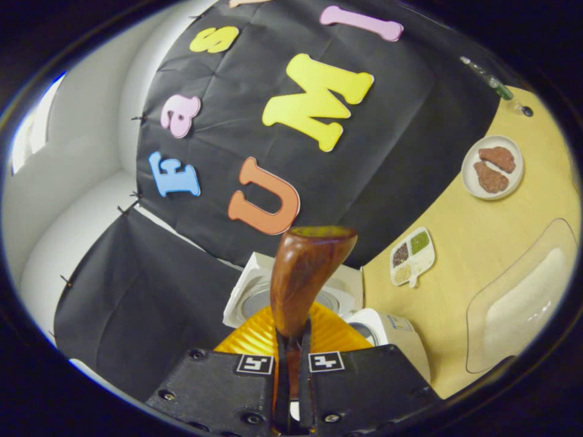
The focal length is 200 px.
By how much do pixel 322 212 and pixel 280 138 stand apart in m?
0.35

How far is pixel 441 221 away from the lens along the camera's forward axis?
432 mm

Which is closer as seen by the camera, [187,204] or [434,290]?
[434,290]

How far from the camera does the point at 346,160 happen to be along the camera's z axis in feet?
2.04

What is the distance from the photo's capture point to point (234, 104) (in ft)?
2.00

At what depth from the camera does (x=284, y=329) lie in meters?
0.09

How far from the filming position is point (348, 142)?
587mm

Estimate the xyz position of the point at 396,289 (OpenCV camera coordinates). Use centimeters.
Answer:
(31.3, 23.6, 47.9)

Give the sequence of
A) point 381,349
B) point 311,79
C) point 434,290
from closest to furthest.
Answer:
point 381,349
point 434,290
point 311,79

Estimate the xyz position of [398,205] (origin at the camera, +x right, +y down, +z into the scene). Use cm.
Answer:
(39.3, -5.6, 63.9)

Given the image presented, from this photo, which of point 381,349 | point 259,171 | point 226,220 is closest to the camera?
point 381,349

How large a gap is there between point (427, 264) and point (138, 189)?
138.4cm

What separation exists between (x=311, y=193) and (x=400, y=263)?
0.41 metres

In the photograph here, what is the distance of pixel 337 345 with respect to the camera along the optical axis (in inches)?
3.06

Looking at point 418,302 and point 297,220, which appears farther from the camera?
point 297,220

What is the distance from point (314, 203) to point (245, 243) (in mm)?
368

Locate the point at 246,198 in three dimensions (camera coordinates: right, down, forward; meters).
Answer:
(-0.184, -0.091, 0.771)

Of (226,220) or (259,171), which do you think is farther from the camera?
(226,220)

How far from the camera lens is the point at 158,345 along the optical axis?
0.63 m

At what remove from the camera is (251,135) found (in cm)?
66.2

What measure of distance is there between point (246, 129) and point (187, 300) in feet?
3.61

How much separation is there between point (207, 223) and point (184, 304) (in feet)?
2.04

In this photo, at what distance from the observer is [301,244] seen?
78mm
